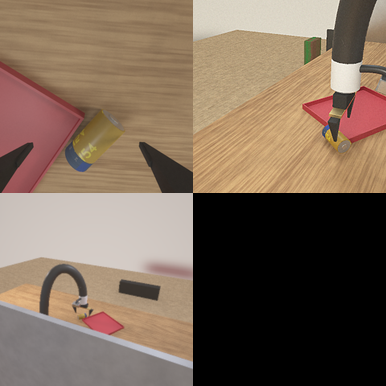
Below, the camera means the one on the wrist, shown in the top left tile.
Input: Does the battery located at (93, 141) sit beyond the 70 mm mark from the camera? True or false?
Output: true
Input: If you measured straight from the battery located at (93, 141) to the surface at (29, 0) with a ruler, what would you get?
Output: 14.6 cm
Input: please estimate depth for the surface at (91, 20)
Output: 12.6 cm
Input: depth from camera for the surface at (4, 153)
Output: 15.7 cm
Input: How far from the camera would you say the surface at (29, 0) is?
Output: 12.1 cm
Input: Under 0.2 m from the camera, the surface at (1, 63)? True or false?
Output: true
